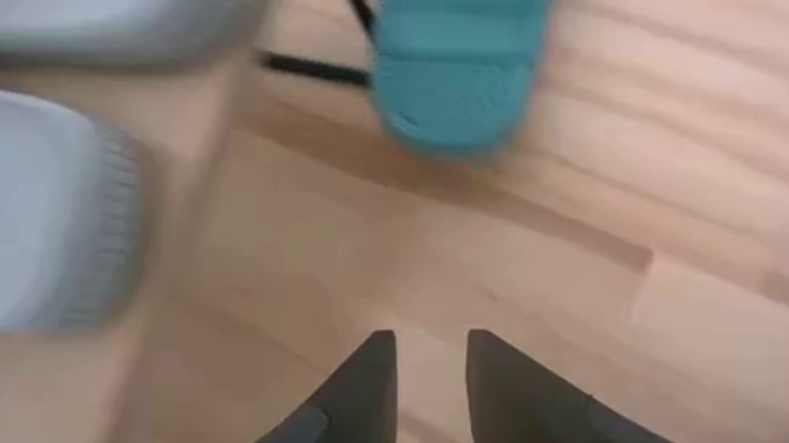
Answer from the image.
Query: Which gripper-frame move puts the fingers right at the teal slide at (466, 0)? Answer in a sentence.
Result: To bring the fingertips to the teal slide at (466, 0), the gripper must move 1.1 inches right, 3.1 inches up and 7.5 inches forward.
Query: The gripper must shift which way to line up with the light grey rubber slide at (0, 204), left or right? Answer in a sentence.
Result: From the hand's current position, the light grey rubber slide at (0, 204) is to the left.
Query: how far till the fingertips are even with the light grey rubber slide at (0, 204)
Answer in a sentence.
Result: In the pointing direction, the distance still to close between the jaws and the light grey rubber slide at (0, 204) is 3.0 inches.
